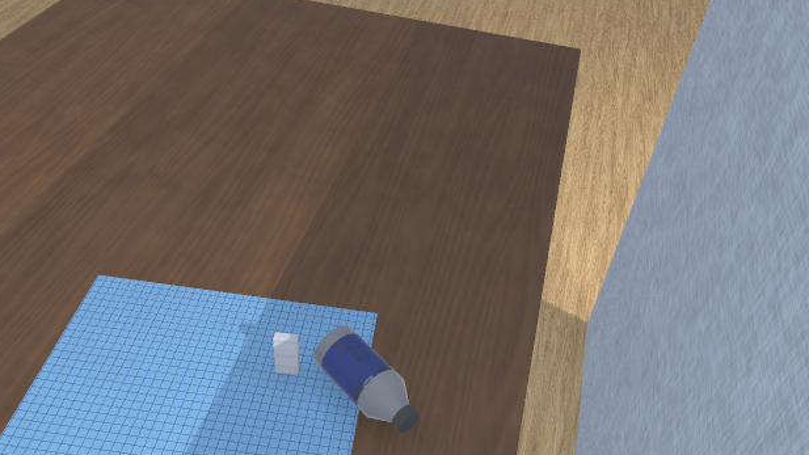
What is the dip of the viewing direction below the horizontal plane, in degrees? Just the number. 41
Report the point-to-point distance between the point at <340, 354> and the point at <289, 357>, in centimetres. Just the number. 6.6
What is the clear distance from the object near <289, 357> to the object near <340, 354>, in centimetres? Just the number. 1.9
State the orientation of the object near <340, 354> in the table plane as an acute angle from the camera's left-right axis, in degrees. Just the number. 49
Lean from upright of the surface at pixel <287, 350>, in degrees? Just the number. 0
